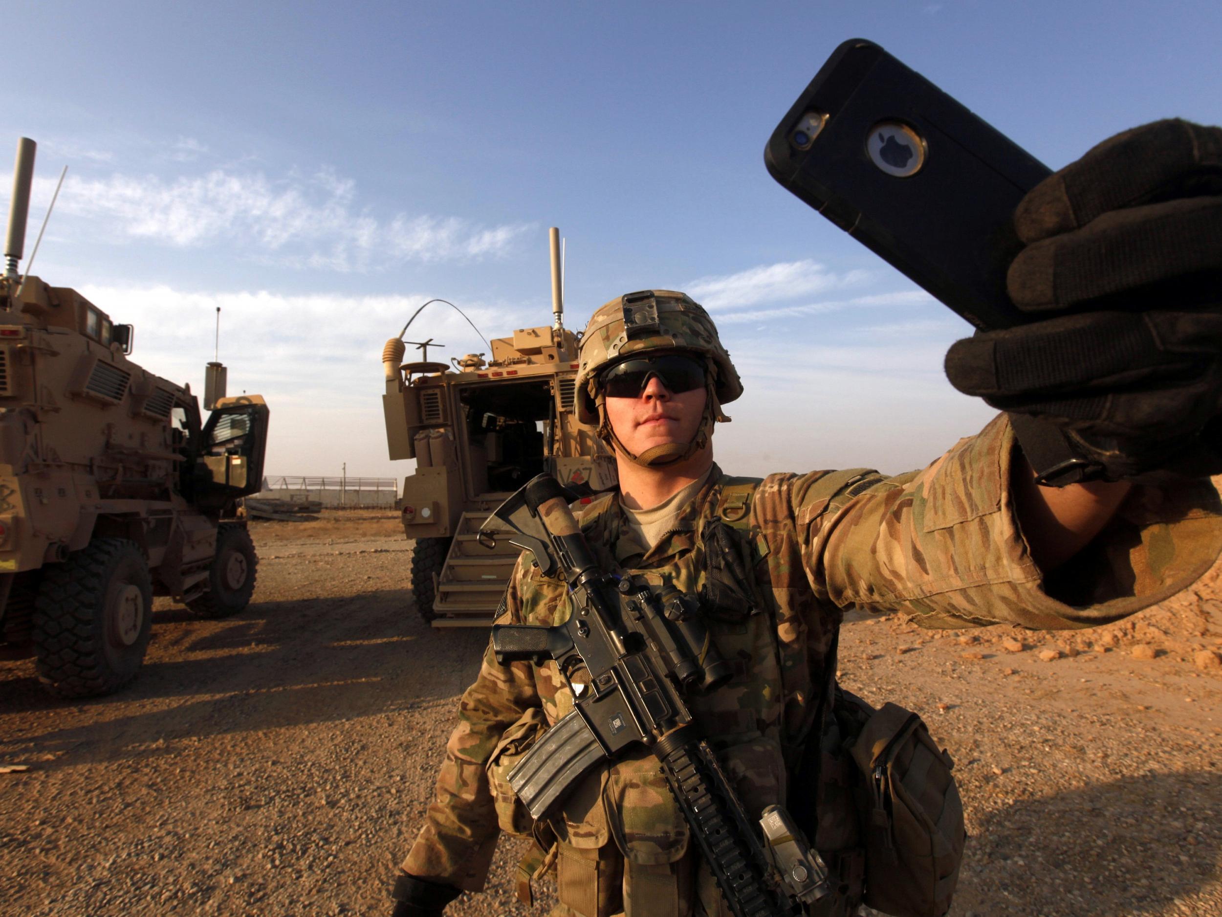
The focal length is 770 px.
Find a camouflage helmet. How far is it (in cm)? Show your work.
Location: (650, 335)
Edge pixels: (580, 348), (716, 335)
Span in pixels = √((716 − 580)² + (348 − 335)²) = 137 px
Real span ≈ 21.4 cm
Distance from the camera = focal length × real span / span in pixels = 770 × 21.4 / 137 = 120.3 cm
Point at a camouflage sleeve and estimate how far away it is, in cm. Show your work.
Location: (467, 774)
Edge pixels: (443, 882), (521, 561)
Span in pixels = √((521 − 443)² + (882 − 561)²) = 330 px
Real span ≈ 47.9 cm
Distance from the camera = focal length × real span / span in pixels = 770 × 47.9 / 330 = 111.8 cm
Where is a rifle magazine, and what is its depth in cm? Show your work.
Location: (556, 763)
Edge pixels: (522, 803), (588, 725)
Span in pixels = √((588 − 522)² + (803 − 725)²) = 102 px
Real span ≈ 12.6 cm
Distance from the camera = focal length × real span / span in pixels = 770 × 12.6 / 102 = 95.1 cm
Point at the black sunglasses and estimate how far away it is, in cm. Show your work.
Location: (648, 369)
Edge pixels: (602, 382), (703, 369)
Span in pixels = √((703 − 602)² + (382 − 369)²) = 102 px
Real span ≈ 15.0 cm
Distance from the camera = focal length × real span / span in pixels = 770 × 15.0 / 102 = 113.2 cm
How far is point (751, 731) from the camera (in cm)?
91.1
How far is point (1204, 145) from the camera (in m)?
0.509
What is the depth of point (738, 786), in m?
0.872
